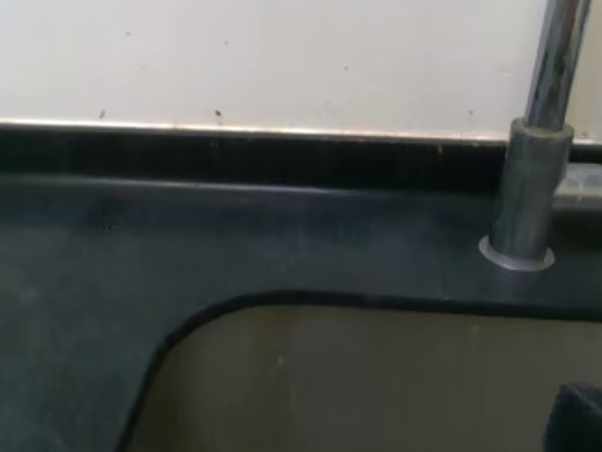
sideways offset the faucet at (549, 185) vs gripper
Right 0.177 meters
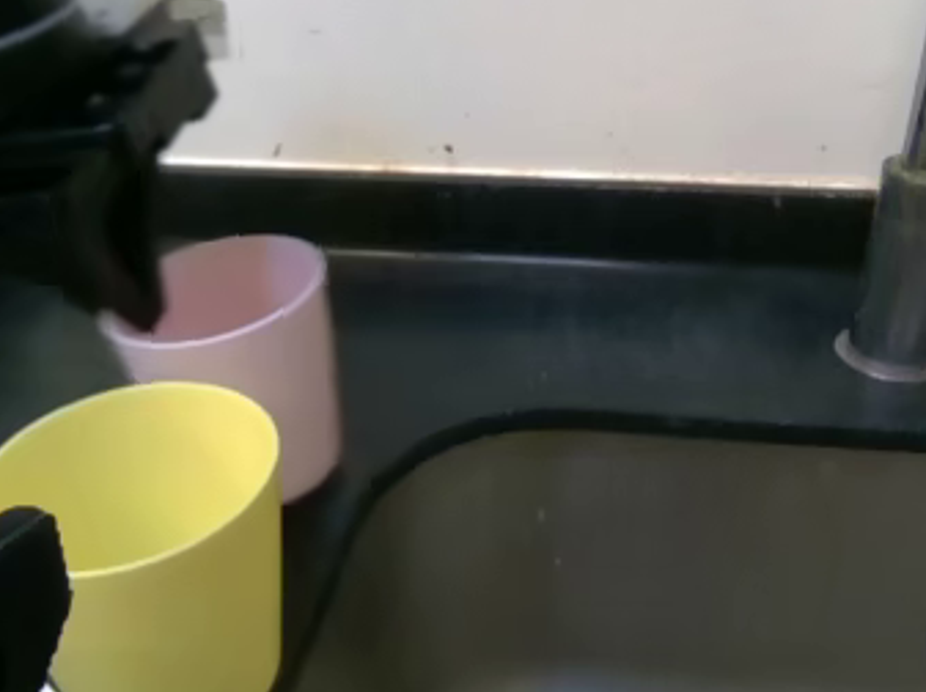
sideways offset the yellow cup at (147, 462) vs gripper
Left 0.106 meters
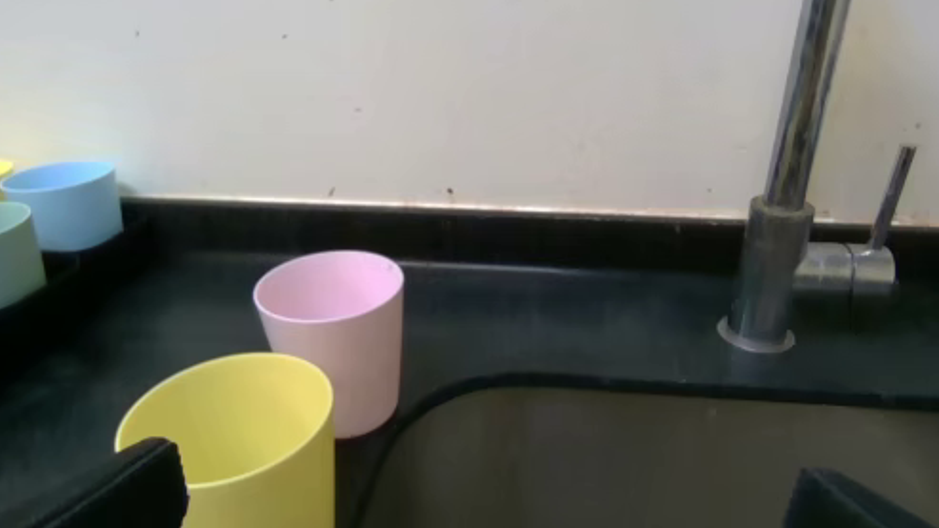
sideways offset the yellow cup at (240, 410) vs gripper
Left 0.106 meters
